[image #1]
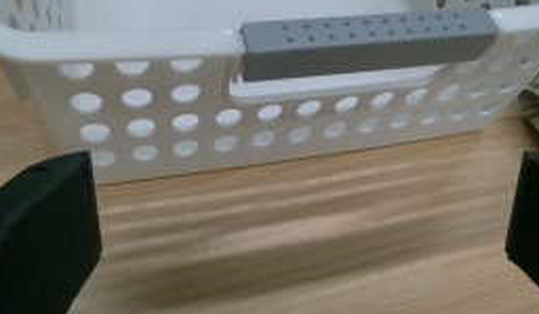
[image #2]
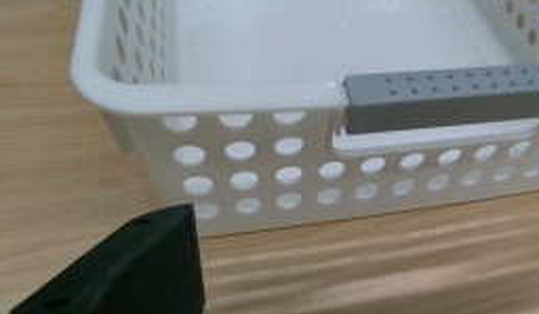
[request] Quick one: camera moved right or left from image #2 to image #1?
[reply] right
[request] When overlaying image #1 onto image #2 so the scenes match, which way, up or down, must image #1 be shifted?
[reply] down
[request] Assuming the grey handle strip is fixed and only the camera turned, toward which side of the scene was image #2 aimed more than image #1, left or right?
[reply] left
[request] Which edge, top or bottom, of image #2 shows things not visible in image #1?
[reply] top
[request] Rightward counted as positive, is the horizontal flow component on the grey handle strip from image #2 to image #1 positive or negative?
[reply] negative
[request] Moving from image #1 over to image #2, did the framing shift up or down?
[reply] up
